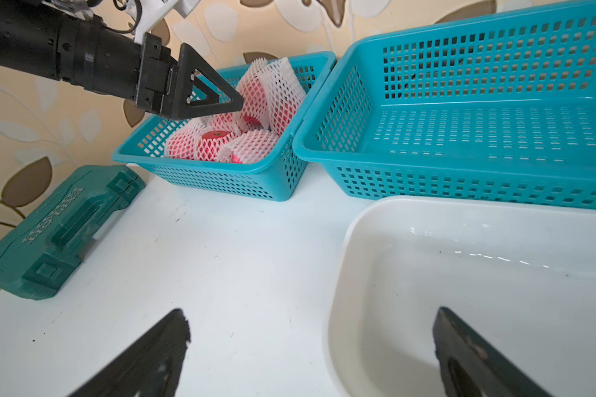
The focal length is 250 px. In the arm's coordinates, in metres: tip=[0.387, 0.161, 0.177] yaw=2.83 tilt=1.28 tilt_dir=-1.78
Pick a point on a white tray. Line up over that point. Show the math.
White tray: pixel (541, 274)
Spot straight below the gripper: (368, 394)
Offset right in the picture ≈ 0.162 m
Offset up in the picture ≈ 0.071 m
Picture right, in the arm's axes = (cos(yaw), sin(yaw)) = (cos(2.83), sin(2.83)) = (-0.952, 0.307)
Picture up, in the arm's axes = (-sin(yaw), cos(yaw)) = (-0.307, -0.952)
Move = offset right × picture right + offset up × picture up = 0.162 × (-0.952, 0.307) + 0.071 × (-0.307, -0.952) = (-0.176, -0.018) m
New position = tip + move = (0.387, 0.161) + (-0.176, -0.018) = (0.211, 0.143) m
Length of the move = √((-0.176)² + (-0.018)²) = 0.177 m
Lined up to begin with (within 0.02 m)? 0.177 ≥ 0.02, so no
